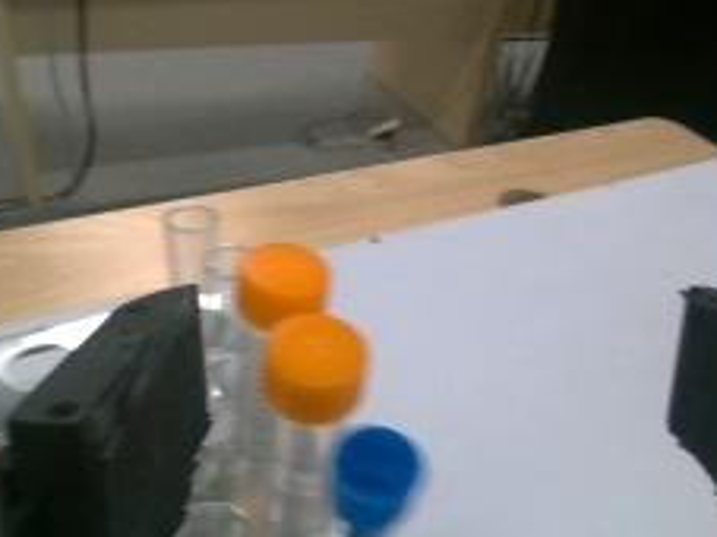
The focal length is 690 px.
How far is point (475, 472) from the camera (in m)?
0.279
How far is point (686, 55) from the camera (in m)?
1.292
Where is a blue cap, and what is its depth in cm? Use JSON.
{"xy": [377, 469], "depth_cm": 12.5}
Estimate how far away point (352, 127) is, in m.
2.026
